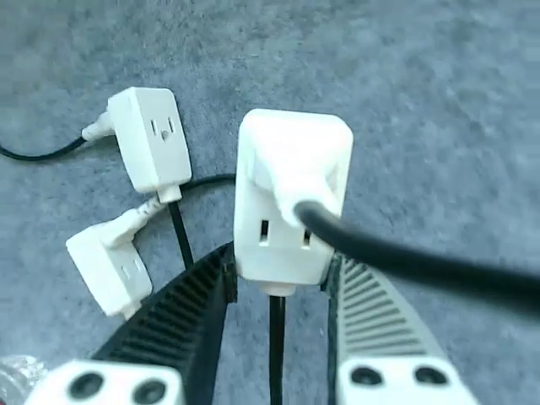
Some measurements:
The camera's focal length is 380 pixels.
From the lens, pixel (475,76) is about 155 mm away.
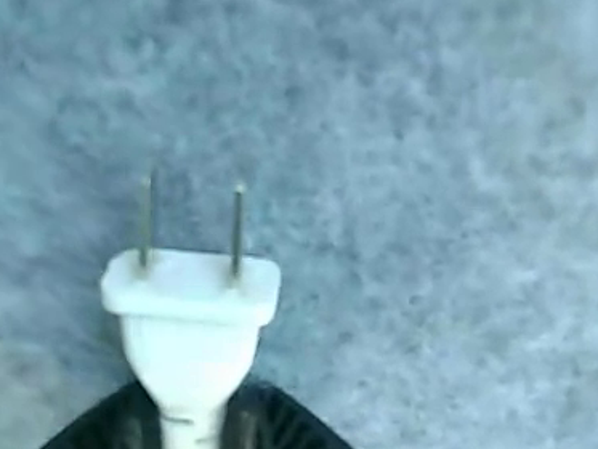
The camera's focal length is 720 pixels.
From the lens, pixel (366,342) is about 111 mm away.
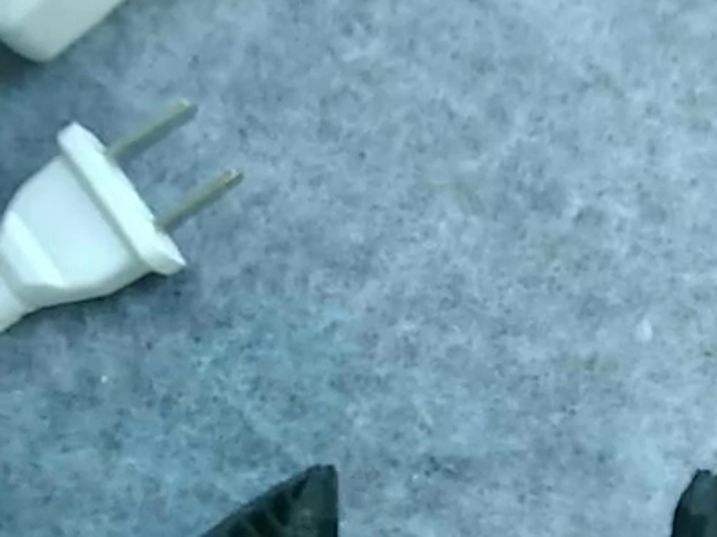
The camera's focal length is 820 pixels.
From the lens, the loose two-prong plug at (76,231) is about 121 mm away.
